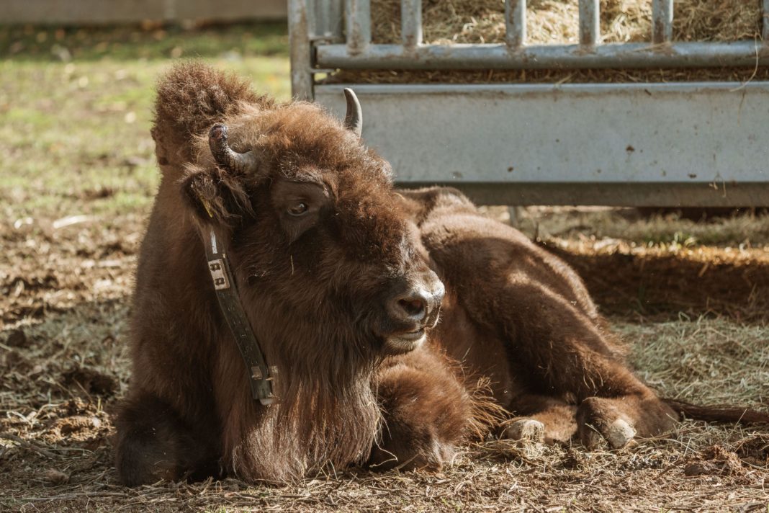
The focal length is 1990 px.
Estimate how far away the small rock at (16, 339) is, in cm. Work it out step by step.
Opposite edges: (5, 341), (27, 341)
True size ≈ 14.2 cm
Size in pixels = 27 - 5 = 22 px
Distance = focal length * true size / size in pixels = 1990 * 14.2 / 22 = 1284.5 cm
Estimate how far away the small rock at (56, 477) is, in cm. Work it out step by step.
Opposite edges: (44, 473), (68, 480)
True size ≈ 11.5 cm
Size in pixels = sqrt((68 - 44)^2 + (480 - 473)^2) = 25 px
Distance = focal length * true size / size in pixels = 1990 * 11.5 / 25 = 915.4 cm
